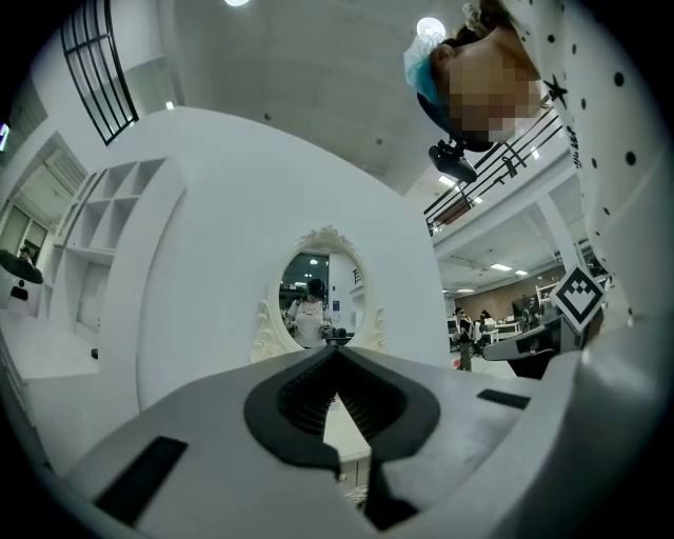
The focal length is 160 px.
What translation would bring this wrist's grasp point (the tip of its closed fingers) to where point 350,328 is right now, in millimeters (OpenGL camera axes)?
(63, -247, -673)

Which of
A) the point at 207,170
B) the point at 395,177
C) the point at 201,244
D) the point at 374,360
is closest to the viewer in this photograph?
the point at 374,360

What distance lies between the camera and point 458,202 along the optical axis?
2608 millimetres

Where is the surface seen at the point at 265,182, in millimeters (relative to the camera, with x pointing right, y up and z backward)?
(-467, 584, -933)

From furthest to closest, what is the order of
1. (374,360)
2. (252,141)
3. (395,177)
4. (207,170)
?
1. (395,177)
2. (252,141)
3. (207,170)
4. (374,360)

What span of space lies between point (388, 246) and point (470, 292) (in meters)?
7.730

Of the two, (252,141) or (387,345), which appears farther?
(252,141)

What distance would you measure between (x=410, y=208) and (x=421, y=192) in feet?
16.790

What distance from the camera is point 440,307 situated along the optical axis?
3.376 feet

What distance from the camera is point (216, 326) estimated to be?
1.993 feet

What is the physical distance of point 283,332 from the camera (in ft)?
2.170

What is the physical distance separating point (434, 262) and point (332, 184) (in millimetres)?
999

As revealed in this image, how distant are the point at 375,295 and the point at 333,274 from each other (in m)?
0.260

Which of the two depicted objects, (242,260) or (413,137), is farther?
(413,137)

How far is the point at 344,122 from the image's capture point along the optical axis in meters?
3.400

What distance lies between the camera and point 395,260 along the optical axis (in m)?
1.004

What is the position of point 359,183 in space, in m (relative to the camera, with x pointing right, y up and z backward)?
(0.187, 0.695, -1.178)

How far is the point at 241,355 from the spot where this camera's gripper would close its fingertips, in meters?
0.729

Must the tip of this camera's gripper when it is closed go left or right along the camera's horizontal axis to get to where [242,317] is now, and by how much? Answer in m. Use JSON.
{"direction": "left", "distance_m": 0.438}

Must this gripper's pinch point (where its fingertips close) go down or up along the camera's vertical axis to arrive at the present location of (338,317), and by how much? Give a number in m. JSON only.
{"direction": "down", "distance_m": 0.187}

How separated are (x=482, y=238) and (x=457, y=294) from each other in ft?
16.517

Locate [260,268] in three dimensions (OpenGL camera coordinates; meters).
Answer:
(-0.377, 0.006, -0.752)

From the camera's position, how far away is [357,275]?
89.3 cm

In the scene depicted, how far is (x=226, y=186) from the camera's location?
33.38 inches

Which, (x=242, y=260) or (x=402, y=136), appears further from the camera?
(x=402, y=136)

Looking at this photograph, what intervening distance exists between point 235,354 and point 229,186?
3.234ft

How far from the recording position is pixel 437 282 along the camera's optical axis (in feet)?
3.614
